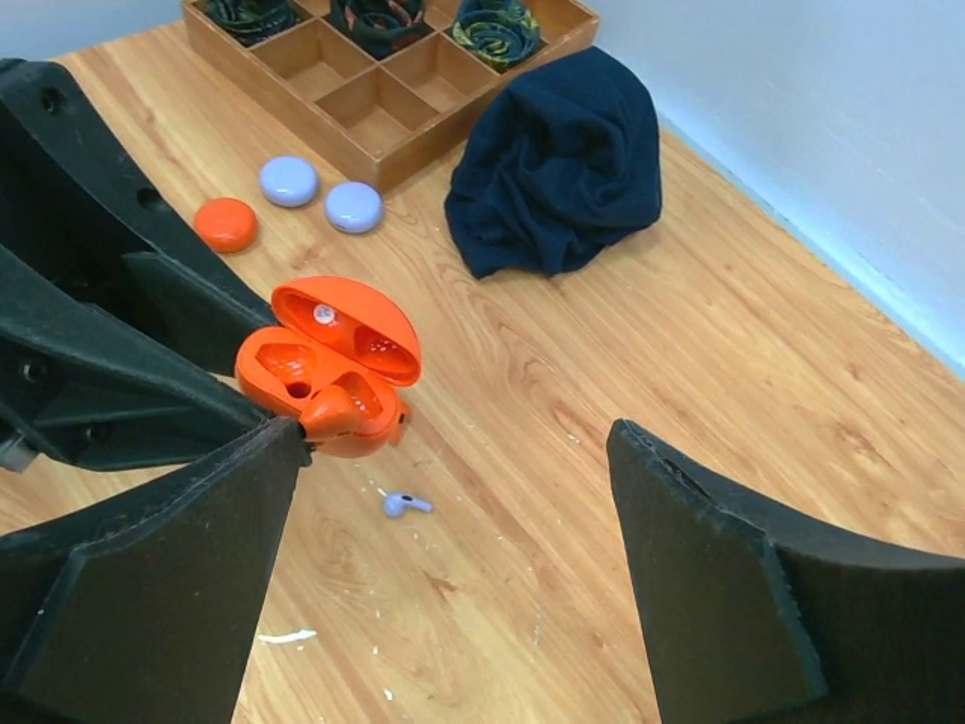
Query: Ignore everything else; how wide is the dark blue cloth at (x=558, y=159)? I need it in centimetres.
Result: About 19.6 cm.
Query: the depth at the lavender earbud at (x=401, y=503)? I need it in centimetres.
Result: About 40.2 cm.
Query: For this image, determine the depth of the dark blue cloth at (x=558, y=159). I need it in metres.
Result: About 0.485 m.
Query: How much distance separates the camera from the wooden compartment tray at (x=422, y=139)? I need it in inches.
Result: About 20.7 in.
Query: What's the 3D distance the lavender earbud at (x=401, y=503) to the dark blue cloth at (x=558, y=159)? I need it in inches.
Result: About 11.9 in.
